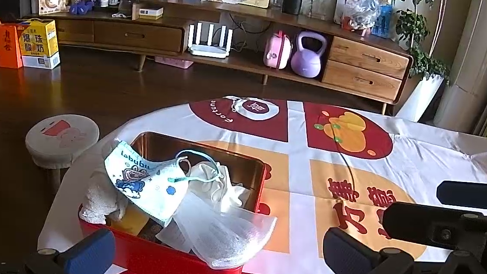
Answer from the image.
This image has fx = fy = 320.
A rangefinder aimed at the white router accidentally measured the limp face mask instead. Is the resulting reading for the white router too high or too low?
Answer:
too low
Turn this photo 90° to the right: does the limp face mask end up above or below the purple kettlebell?
Answer:
above
In a left-right mirrored copy of this photo, which side shows the red box @ x=154, y=256, right or left?
Answer:
right
Which way do you tap the purple kettlebell, left or right in this view, to open the gap between it and the limp face mask?
Answer:
right
